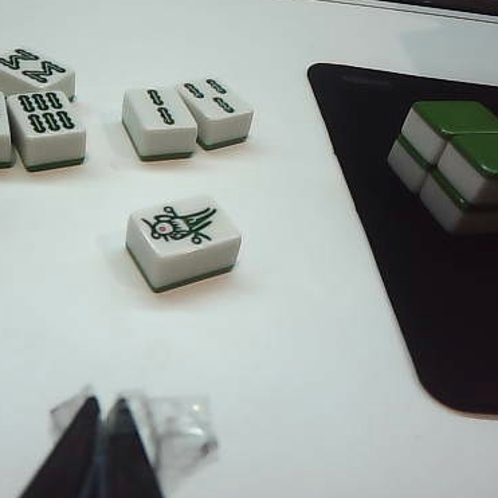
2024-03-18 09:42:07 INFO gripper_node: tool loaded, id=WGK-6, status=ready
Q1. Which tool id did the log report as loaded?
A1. WGK-6

Q2. Does the end effector need a leftward or rightward shift to align with the lone tile @ (183, 239)? Reply in plain English.
A2. right

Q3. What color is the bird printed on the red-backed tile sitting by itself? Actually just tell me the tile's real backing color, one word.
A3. Green

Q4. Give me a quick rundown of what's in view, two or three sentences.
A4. Several white mahjong tiles with green undersides lie on a white surface, most showing printed faces. A stack of them sits face down on a black mat. Two dark pointed gripper tips come in from the edge, with some clear, crinkled plastic-looking material around them.

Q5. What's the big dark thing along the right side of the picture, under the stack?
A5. It's a flat black mat with rounded corners.

